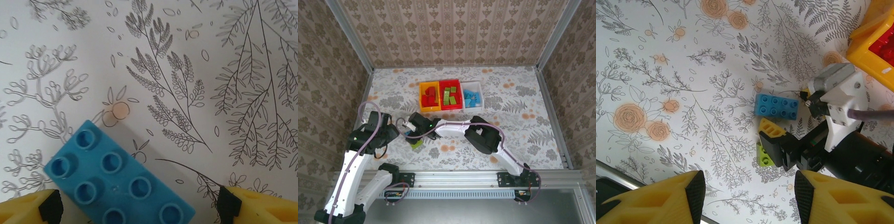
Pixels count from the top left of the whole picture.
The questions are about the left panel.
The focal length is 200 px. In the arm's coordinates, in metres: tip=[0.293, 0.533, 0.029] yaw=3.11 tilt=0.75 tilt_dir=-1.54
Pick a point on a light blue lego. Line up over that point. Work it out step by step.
Light blue lego: pixel (118, 195)
Going straight down, the gripper lands at: (139, 197)
Gap right in the picture ≈ -0.009 m
Gap up in the picture ≈ 0.002 m
Picture right, in the arm's axes = (cos(yaw), sin(yaw)) = (cos(3.11), sin(3.11)) = (-1.000, 0.032)
Picture up, in the arm's axes = (-sin(yaw), cos(yaw)) = (-0.032, -1.000)
Move = gap right × picture right + gap up × picture up = -0.009 × (-1.000, 0.032) + 0.002 × (-0.032, -1.000) = (0.009, -0.002) m
Target = tip + move = (0.293, 0.533) + (0.009, -0.002) = (0.302, 0.531) m
Length of the move = √(0.009² + (-0.002)²) = 0.009 m
Lined up to begin with (within 0.02 m)? 0.009 < 0.02, so yes
